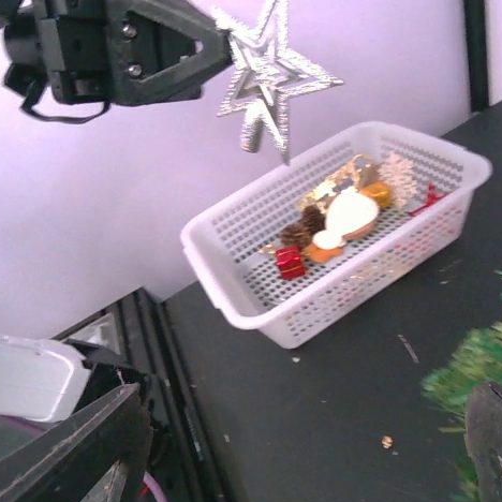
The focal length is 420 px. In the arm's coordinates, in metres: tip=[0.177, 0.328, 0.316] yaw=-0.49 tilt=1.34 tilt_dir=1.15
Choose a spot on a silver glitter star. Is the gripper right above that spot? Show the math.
Silver glitter star: at (272, 74)
Where the gripper would land: below the picture
Error right in the picture ~ -0.008 m
Error up in the picture ~ 0.168 m
Picture right, in the arm's axes = (cos(yaw), sin(yaw)) = (cos(-0.49), sin(-0.49)) = (0.882, -0.471)
Picture up, in the arm's axes = (-sin(yaw), cos(yaw)) = (0.471, 0.882)
Move = error right * picture right + error up * picture up = -0.008 * (0.882, -0.471) + 0.168 * (0.471, 0.882) = (0.072, 0.152) m
Goal = tip + move = (0.177, 0.328) + (0.072, 0.152) = (0.249, 0.480) m
Distance to move = sqrt(0.072**2 + 0.152**2) = 0.168 m
Lined up (within 0.02 m)? 0.168 >= 0.02, so no
